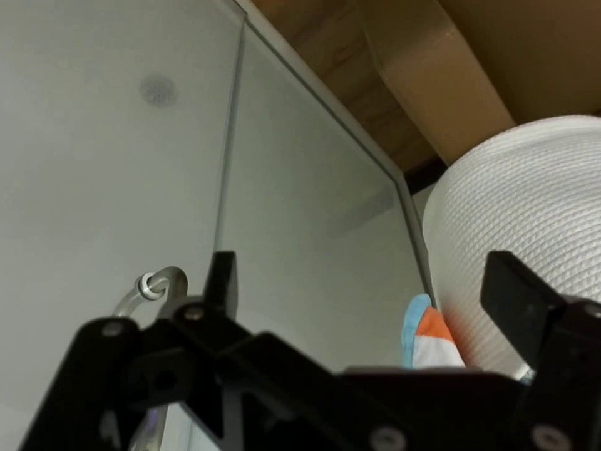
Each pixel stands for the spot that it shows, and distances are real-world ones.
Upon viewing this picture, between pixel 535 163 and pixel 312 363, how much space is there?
576 millimetres

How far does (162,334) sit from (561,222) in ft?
1.62

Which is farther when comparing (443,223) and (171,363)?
(443,223)

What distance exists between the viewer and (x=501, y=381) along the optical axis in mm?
97

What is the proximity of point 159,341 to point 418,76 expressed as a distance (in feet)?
1.96

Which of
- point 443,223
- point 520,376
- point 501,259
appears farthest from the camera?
point 443,223

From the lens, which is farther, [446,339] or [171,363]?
[446,339]

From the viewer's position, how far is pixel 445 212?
63.2 cm

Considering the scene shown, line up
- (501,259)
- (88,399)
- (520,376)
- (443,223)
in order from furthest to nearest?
(443,223) > (520,376) > (501,259) > (88,399)

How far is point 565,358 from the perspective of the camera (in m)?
0.10

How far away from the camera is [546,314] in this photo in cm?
12.9

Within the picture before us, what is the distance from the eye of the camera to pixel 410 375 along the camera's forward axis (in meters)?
0.10

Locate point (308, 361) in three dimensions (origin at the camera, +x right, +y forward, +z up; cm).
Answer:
(0.1, 9.1, -2.7)

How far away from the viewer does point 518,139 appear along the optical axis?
62.5 centimetres

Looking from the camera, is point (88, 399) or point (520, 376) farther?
point (520, 376)

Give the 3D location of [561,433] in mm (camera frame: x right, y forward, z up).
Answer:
(40, 73, -32)

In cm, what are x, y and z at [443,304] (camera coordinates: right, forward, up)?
(18.3, 60.0, -10.1)

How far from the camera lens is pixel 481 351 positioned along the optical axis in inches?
20.03

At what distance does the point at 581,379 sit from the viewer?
0.293 ft

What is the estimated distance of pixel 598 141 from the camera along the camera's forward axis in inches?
23.15

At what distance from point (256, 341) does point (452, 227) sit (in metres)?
0.55

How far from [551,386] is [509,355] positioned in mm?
427
